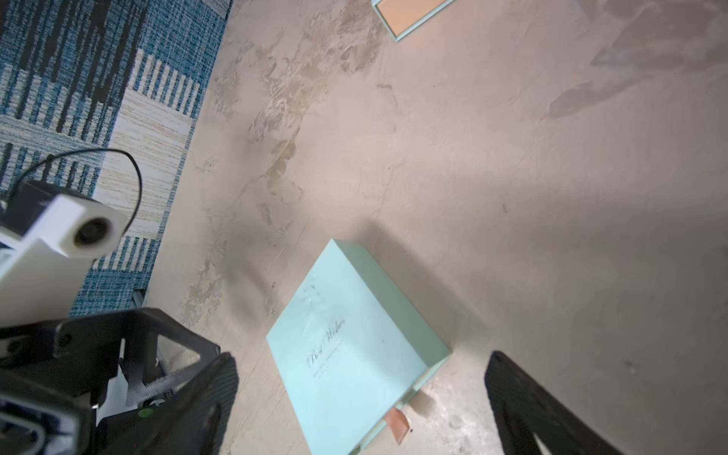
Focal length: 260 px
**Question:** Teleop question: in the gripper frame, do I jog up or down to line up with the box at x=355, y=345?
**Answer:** down

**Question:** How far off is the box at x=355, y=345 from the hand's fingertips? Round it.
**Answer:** 5 centimetres

